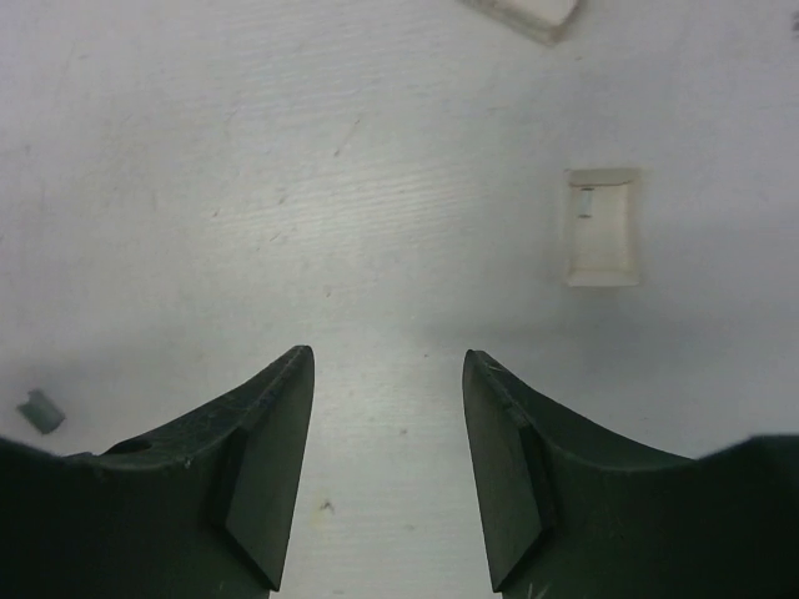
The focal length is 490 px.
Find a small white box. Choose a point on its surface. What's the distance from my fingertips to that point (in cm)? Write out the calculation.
Where the fingertips would meet: at (387, 359), depth ≈ 14.9 cm
Small white box: at (601, 209), depth ≈ 22.3 cm
Forward = object depth - fingertip depth = 22.3 - 14.9 = 7.4 cm
Right of the fingertips ≈ 9.6 cm
Down from the fingertips ≈ -5.9 cm
Distance = sqrt(forward^2 + right^2 + down^2) = sqrt(7.4^2 + 9.6^2 + (-5.9)^2) = 13.5 cm
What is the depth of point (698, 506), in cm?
4.3
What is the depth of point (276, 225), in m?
0.248
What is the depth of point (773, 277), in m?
0.215
